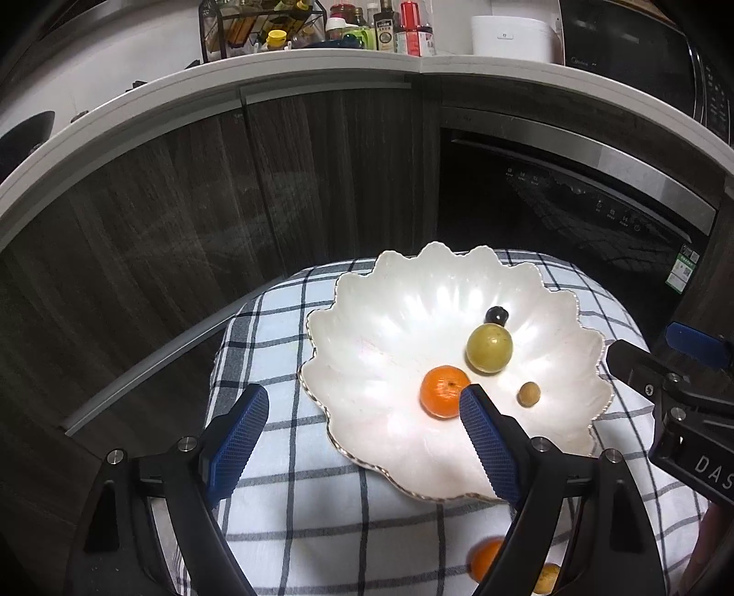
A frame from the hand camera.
Point to an orange mandarin, then give the depth in centimetres.
(443,390), 22.0 centimetres
What is the depth value of the green round fruit? Use centimetres. Number only.
24.2
Which is nearest the camera out of pixel (580,457) and pixel (479,411)?
pixel (580,457)
Distance from pixel (592,221) to pixel (317,187)? Use centimetres. Number only.
50.4
Find a small brown fruit. Give the pixel, then the depth in centimetres.
(529,394), 22.1 centimetres
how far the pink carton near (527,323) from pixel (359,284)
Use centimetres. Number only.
not in frame
